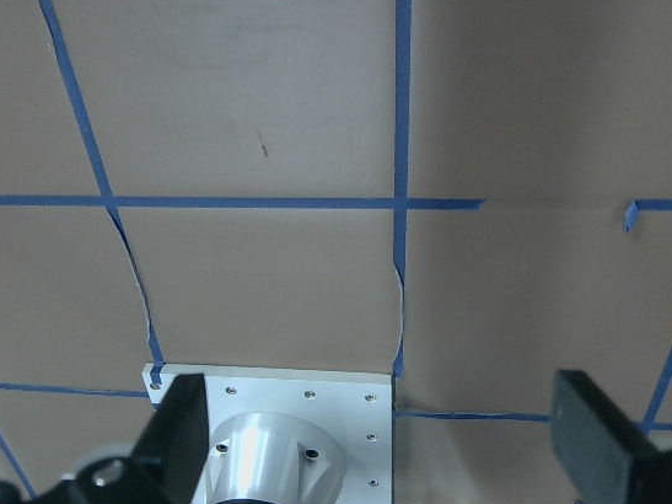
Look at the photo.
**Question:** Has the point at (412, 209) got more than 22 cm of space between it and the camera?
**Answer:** Yes

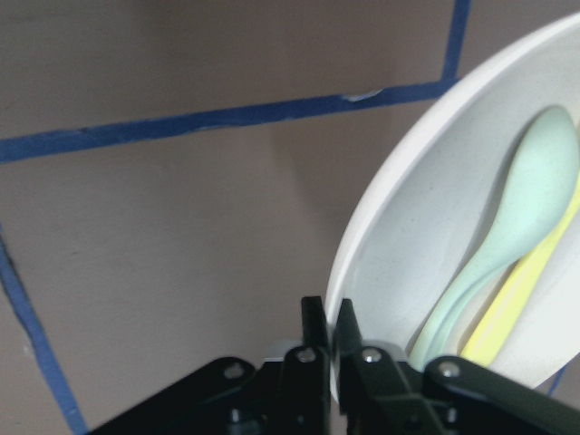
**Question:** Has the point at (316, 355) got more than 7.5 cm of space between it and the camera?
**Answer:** Yes

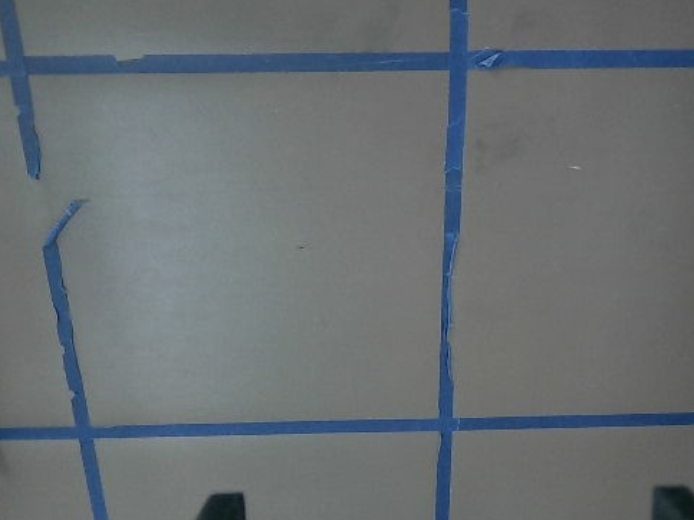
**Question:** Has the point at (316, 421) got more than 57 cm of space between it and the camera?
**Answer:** No

